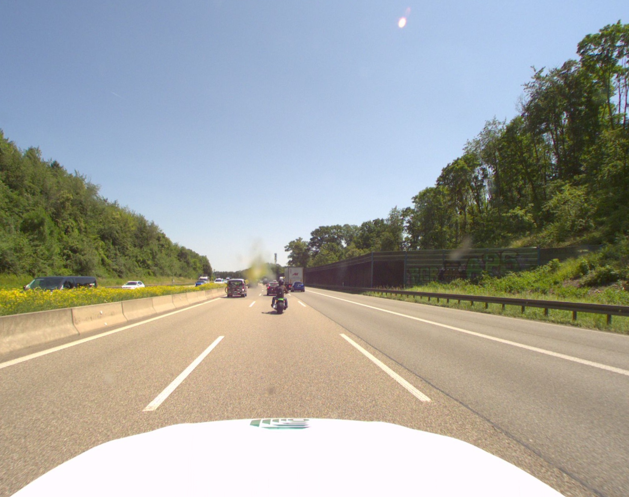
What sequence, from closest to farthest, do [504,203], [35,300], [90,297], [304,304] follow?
[35,300] < [90,297] < [304,304] < [504,203]

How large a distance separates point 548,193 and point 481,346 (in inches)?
2571

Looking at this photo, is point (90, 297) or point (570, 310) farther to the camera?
point (570, 310)

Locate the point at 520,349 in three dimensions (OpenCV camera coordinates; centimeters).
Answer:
(434, 217, 820)

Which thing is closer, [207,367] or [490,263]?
[207,367]

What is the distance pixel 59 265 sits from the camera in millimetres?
52641

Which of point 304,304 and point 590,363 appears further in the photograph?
point 304,304

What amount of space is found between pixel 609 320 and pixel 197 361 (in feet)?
42.6

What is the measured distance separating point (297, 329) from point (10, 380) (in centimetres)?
751

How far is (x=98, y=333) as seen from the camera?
10.1 meters

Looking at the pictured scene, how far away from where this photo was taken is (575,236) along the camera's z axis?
3586 centimetres

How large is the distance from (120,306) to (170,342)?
597 cm

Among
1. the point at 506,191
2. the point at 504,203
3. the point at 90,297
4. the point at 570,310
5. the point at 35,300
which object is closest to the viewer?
the point at 35,300

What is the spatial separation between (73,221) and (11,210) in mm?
23552

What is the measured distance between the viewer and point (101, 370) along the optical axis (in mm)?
5801

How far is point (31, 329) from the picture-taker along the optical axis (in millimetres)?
8065

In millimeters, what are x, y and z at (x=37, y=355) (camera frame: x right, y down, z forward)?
(-5948, 2241, 7012)

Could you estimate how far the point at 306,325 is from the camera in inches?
493

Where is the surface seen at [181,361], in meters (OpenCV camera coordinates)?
(-2.58, 2.14, 6.58)

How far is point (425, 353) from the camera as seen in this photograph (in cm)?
770

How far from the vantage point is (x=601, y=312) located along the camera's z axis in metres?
12.5

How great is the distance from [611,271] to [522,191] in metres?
62.7

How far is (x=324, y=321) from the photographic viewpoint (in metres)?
13.7
